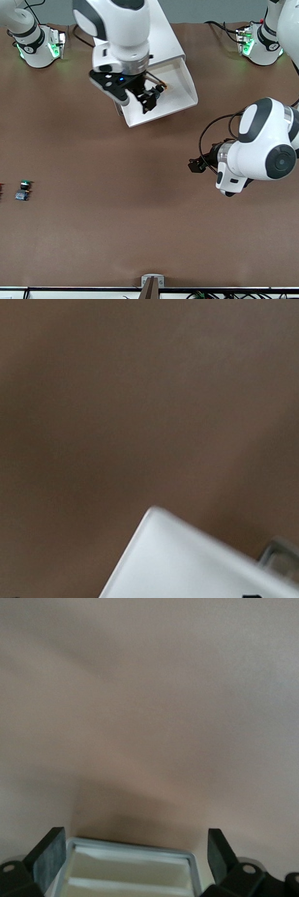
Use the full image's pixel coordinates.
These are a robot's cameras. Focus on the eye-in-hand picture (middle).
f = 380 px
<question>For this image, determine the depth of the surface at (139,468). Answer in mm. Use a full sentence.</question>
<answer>Relative to the camera, the surface at (139,468) sits at a depth of 482 mm.</answer>
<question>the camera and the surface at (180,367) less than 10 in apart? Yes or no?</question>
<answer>No.</answer>
